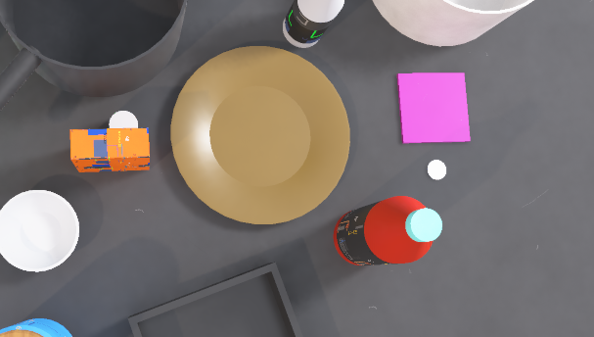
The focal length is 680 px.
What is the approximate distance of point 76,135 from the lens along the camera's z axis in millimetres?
672

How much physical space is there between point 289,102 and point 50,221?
12.05 inches

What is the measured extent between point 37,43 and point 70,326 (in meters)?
0.320

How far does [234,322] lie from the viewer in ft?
2.492

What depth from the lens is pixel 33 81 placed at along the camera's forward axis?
75.6 cm

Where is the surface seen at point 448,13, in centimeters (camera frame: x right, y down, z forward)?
(16.7, -17.1, 77.2)

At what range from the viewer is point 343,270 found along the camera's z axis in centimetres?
80.0

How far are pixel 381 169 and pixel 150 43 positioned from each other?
312 millimetres

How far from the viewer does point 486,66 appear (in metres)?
0.881

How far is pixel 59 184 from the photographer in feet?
2.444

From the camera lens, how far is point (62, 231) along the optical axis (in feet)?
2.406

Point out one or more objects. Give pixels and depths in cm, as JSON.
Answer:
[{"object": "bottle", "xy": [387, 232], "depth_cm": 65.6}, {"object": "tile", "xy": [433, 108], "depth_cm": 85.1}, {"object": "plate", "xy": [260, 135], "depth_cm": 79.9}]

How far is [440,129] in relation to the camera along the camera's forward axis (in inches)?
33.41

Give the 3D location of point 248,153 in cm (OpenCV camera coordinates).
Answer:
(-5.7, -1.8, 79.3)
